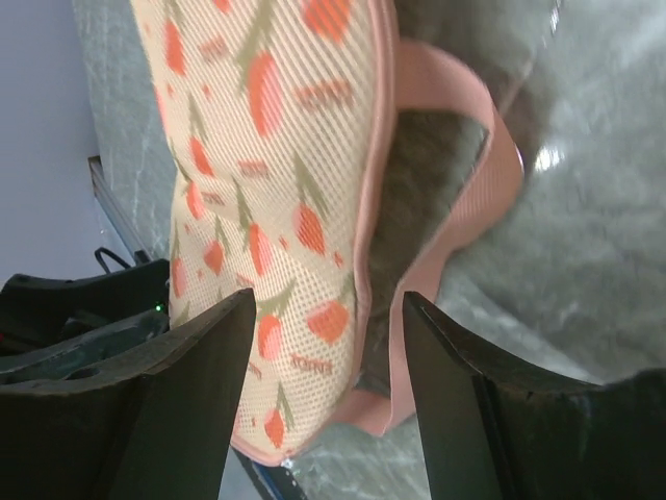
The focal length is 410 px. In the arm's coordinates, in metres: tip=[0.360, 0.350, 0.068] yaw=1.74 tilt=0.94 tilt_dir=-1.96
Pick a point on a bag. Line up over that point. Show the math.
Bag: at (281, 94)
Where the gripper would land: (365, 281)
Error right in the picture ≈ -0.024 m
Error up in the picture ≈ 0.069 m
Picture right, in the arm's axes = (cos(yaw), sin(yaw)) = (cos(1.74), sin(1.74)) = (-0.168, 0.986)
Picture up, in the arm's axes = (-sin(yaw), cos(yaw)) = (-0.986, -0.168)
Move = error right × picture right + error up × picture up = -0.024 × (-0.168, 0.986) + 0.069 × (-0.986, -0.168) = (-0.064, -0.035) m
Goal = tip + move = (0.360, 0.350) + (-0.064, -0.035) = (0.296, 0.315) m
Length of the move = √((-0.064)² + (-0.035)²) = 0.073 m
Lined up already (within 0.02 m)? 0.073 ≥ 0.02, so no
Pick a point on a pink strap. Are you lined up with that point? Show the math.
Pink strap: at (433, 80)
Where the gripper would land: (365, 281)
Error right in the picture ≈ 0.018 m
Error up in the picture ≈ 0.074 m
Picture right, in the arm's axes = (cos(yaw), sin(yaw)) = (cos(1.74), sin(1.74)) = (-0.168, 0.986)
Picture up, in the arm's axes = (-sin(yaw), cos(yaw)) = (-0.986, -0.168)
Move = error right × picture right + error up × picture up = 0.018 × (-0.168, 0.986) + 0.074 × (-0.986, -0.168) = (-0.076, 0.005) m
Goal = tip + move = (0.360, 0.350) + (-0.076, 0.005) = (0.284, 0.355) m
Length of the move = √((-0.076)² + 0.005²) = 0.076 m
Lined up (within 0.02 m)? 0.076 ≥ 0.02, so no
